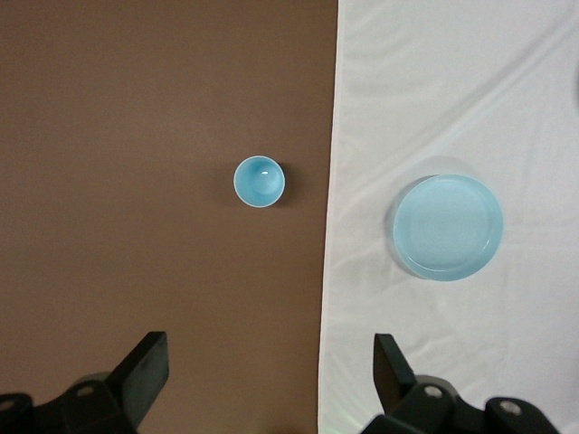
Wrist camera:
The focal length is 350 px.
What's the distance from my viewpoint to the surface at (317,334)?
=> ~64.3 centimeters.
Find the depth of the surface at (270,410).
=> ~66.9 centimeters.
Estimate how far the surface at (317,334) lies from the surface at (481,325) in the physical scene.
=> ~29.9 centimeters.
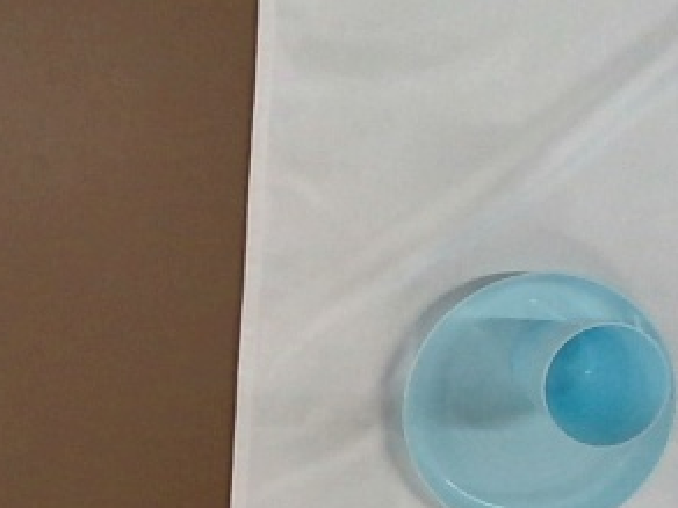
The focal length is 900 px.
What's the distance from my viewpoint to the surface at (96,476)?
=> ~60.4 centimeters.
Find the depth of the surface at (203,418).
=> ~61.2 centimeters.
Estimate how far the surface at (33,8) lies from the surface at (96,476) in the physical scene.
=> ~31.8 centimeters.
